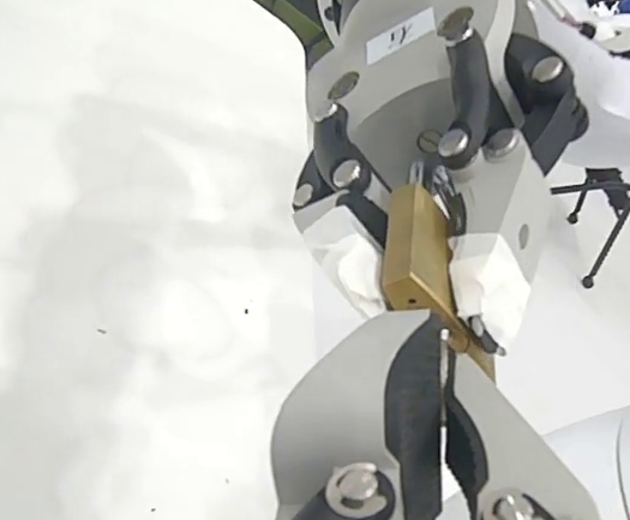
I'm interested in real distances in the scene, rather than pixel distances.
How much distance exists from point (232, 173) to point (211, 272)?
0.101m

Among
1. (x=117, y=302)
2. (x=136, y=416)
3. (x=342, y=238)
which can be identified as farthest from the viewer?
(x=117, y=302)

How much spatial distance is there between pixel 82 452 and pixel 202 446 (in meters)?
0.061

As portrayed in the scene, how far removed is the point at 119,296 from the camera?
356mm

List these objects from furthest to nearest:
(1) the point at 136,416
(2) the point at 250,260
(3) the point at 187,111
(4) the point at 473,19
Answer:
(3) the point at 187,111 → (2) the point at 250,260 → (1) the point at 136,416 → (4) the point at 473,19

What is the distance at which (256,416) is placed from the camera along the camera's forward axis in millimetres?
356

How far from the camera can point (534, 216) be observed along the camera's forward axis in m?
0.137

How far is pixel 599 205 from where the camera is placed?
3.292m

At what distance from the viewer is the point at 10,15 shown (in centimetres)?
43.5

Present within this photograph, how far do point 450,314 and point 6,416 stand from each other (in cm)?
23.8

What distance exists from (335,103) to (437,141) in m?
0.036

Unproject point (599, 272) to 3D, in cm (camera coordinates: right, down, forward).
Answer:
(145.2, 3.3, 278.5)

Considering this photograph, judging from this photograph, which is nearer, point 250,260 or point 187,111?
point 250,260

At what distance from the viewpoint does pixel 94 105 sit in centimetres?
43.4

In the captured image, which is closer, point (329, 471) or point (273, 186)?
point (329, 471)

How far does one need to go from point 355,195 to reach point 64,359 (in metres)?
0.225

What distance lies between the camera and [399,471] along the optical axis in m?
0.088

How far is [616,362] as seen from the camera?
2349 mm

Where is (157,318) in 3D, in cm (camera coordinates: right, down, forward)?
(-9.0, 3.5, 36.0)

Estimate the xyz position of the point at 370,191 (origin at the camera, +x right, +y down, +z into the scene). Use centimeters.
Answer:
(1.4, -1.7, 15.0)

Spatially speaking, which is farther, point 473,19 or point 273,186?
point 273,186

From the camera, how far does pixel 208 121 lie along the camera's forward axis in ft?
1.622

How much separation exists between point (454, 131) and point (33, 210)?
0.928 feet
